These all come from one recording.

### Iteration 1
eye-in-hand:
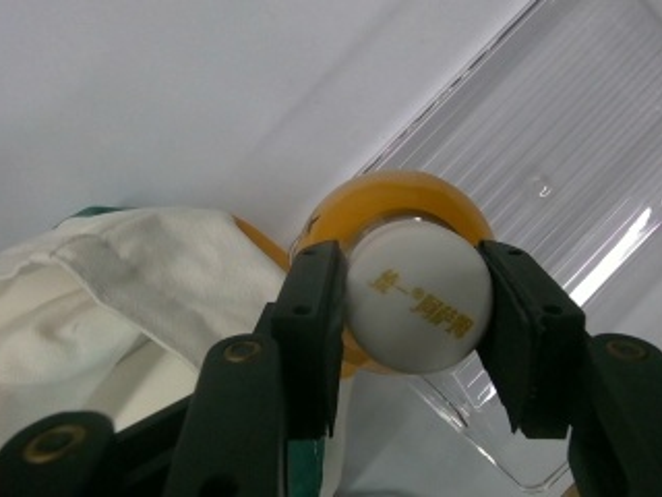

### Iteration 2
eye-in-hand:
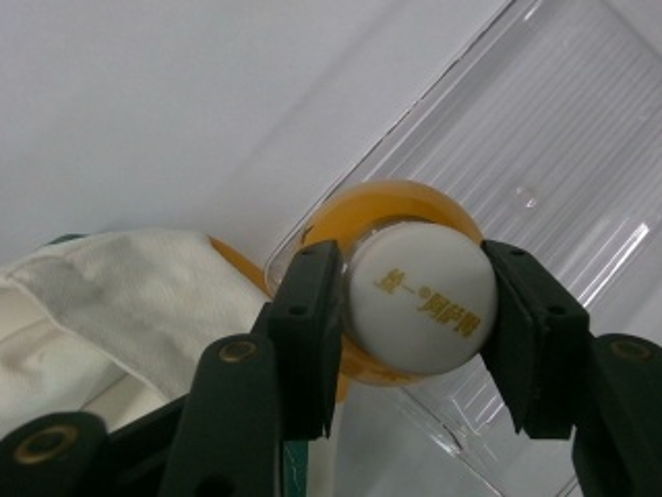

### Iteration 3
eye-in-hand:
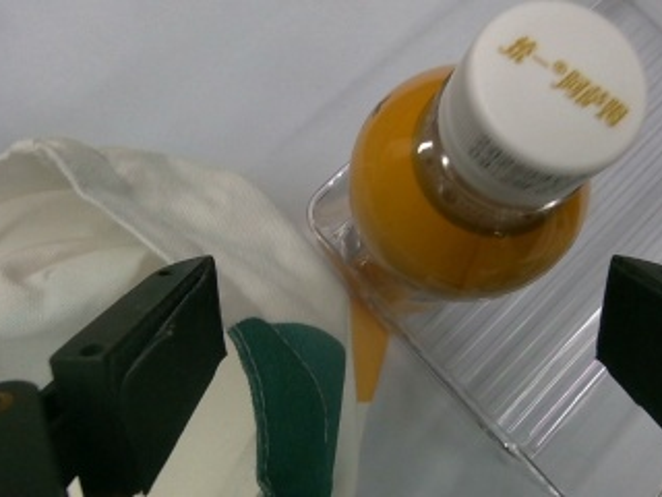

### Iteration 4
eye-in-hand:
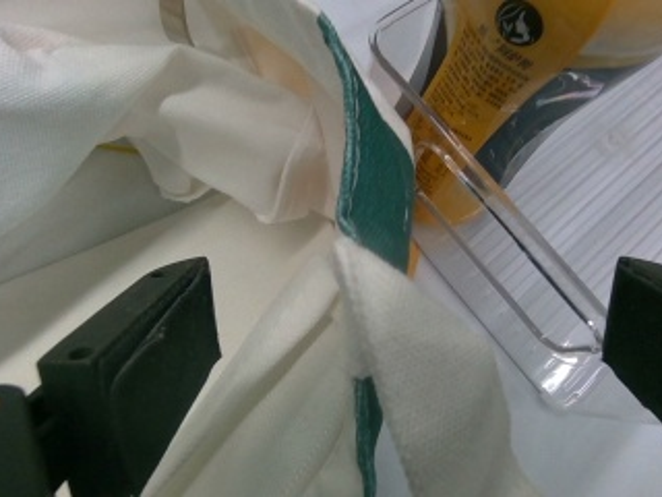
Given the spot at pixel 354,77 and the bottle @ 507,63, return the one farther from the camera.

The bottle @ 507,63.

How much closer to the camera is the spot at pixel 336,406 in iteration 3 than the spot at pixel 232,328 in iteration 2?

1.5 in.

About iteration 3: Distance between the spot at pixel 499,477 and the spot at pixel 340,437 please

4.7 in.

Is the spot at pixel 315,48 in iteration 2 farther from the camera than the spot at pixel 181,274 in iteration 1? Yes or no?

Yes.

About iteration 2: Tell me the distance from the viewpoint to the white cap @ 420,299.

3.5 in.

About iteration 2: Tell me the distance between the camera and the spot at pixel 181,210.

9.8 in.

